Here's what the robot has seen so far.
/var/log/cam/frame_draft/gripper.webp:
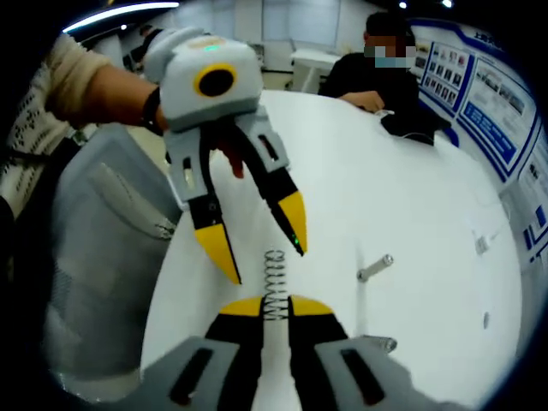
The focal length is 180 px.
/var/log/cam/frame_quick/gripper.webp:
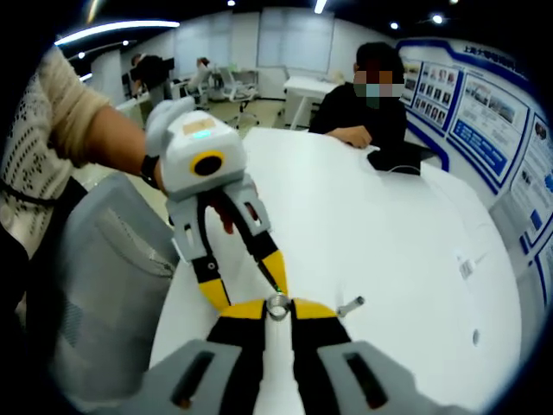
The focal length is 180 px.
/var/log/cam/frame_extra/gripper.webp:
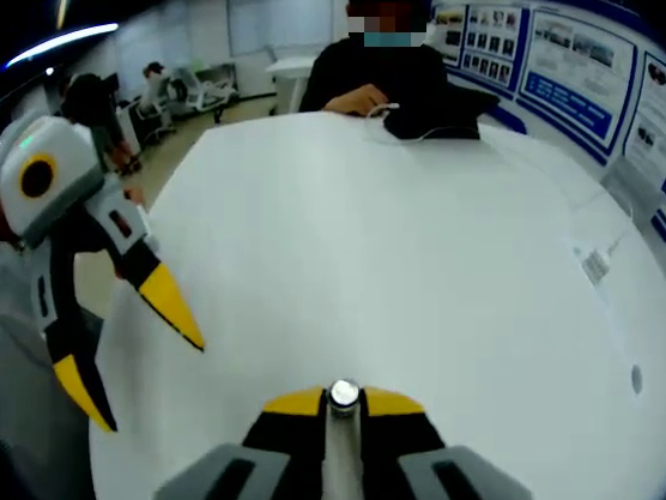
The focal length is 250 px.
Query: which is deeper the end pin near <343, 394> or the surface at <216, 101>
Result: That's the surface at <216, 101>.
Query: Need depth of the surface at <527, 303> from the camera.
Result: Roughly 18.5cm.
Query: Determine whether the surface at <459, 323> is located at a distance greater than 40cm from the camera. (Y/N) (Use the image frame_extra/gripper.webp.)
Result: N
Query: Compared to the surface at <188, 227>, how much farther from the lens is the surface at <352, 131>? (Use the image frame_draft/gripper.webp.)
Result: by 16.0cm
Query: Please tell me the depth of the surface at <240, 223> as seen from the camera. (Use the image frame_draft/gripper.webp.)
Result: I'd estimate 22.5cm.
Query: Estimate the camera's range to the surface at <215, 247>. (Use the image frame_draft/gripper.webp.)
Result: About 11.5cm.
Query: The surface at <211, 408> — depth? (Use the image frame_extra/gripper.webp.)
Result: Approximately 13.3cm.
